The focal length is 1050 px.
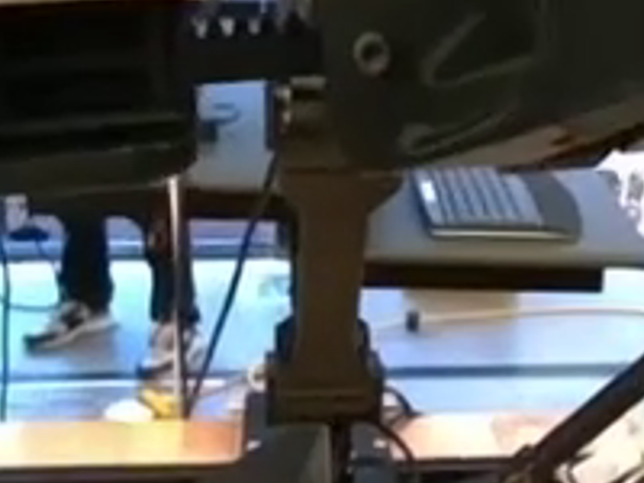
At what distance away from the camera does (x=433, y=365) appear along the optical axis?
2.946m

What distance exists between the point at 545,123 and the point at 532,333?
124.00 inches

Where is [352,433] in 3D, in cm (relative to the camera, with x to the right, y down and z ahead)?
(2.5, 14.5, 78.6)

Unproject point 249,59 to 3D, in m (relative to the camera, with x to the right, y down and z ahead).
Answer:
(-0.010, -0.027, 0.162)

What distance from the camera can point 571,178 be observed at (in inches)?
57.53

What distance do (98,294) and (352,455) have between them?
7.989 ft

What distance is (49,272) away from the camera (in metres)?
3.364

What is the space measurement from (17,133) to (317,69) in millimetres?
45

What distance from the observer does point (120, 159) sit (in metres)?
0.157

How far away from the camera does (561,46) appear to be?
114 mm

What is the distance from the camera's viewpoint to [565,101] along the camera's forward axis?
115 millimetres

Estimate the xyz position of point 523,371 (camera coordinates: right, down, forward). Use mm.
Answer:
(581, 374, 2935)

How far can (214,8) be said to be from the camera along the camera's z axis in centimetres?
16.0

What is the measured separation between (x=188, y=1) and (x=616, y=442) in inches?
30.60

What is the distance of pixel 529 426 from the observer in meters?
0.919

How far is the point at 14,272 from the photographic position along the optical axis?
3.379 metres

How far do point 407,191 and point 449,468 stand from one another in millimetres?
594

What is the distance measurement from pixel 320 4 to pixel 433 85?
0.018 meters
